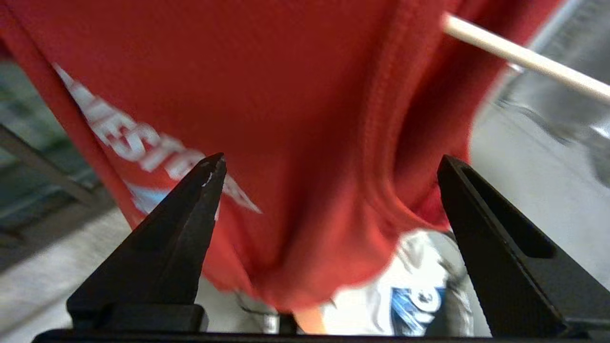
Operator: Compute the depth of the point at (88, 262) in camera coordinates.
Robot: It's 0.651 m away.
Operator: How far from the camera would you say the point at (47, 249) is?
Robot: The depth is 0.647 m.
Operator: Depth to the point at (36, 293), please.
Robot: Around 0.607 m.
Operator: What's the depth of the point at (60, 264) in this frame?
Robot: Its depth is about 0.641 m.
